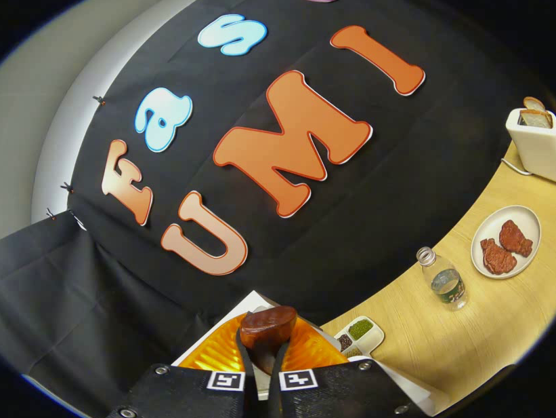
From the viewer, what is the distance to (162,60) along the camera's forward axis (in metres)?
0.503

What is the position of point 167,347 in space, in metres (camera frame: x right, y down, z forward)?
(-0.409, 0.599, 0.593)

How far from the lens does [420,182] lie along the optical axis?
0.520m

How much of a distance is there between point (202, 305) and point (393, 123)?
0.997 metres

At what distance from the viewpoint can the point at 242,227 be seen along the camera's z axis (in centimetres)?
64.1

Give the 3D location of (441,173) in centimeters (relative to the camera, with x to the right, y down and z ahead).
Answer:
(48.4, -12.0, 49.9)

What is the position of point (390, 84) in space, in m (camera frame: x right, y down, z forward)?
(0.318, -0.387, 0.448)

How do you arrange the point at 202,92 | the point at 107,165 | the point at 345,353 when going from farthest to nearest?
the point at 107,165
the point at 202,92
the point at 345,353

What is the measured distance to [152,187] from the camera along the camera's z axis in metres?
0.650

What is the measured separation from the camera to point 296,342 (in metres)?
0.088

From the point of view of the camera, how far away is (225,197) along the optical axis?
2.025 feet

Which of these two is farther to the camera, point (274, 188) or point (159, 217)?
point (159, 217)

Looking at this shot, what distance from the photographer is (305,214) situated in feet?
1.968

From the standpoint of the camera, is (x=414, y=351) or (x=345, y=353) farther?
(x=345, y=353)

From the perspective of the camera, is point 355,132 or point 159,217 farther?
point 159,217

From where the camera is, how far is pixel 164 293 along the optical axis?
31.10 inches

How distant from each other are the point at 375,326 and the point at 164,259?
0.780 meters

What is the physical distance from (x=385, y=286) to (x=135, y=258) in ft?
3.248

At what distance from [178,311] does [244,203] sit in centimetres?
63.7

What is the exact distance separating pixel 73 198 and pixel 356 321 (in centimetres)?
136.6

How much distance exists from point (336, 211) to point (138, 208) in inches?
26.81

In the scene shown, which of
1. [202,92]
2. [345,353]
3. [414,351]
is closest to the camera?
[414,351]

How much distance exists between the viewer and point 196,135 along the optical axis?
0.572 m
